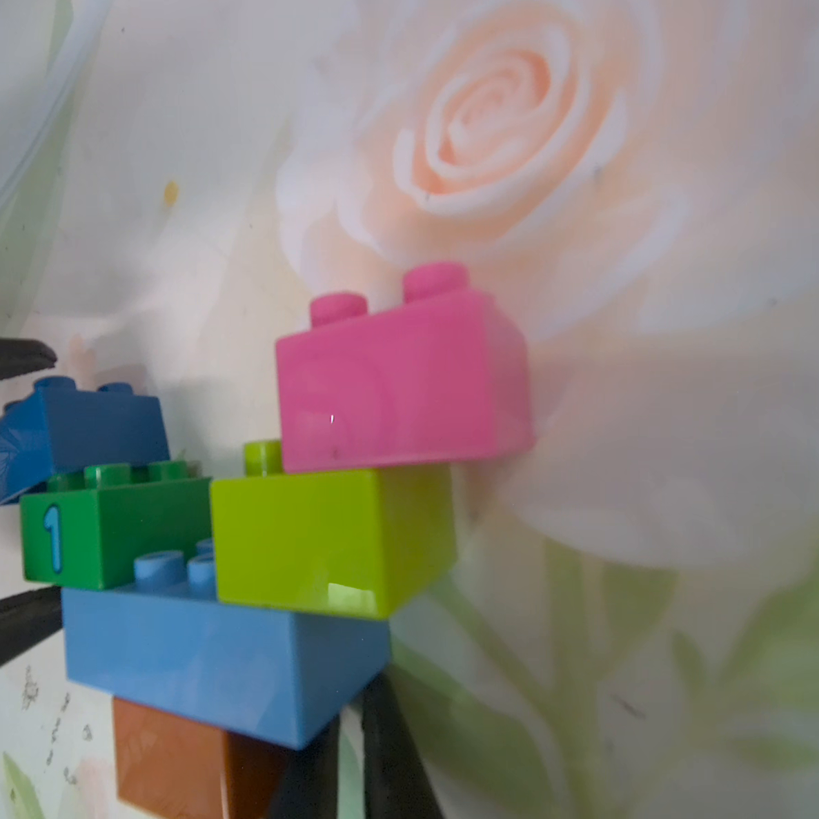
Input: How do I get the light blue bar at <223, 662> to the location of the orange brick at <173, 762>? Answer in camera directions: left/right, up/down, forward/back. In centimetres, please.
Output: Left 1.1 centimeters, down 2.1 centimeters, forward 0.8 centimeters
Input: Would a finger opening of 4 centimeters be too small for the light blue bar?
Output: No
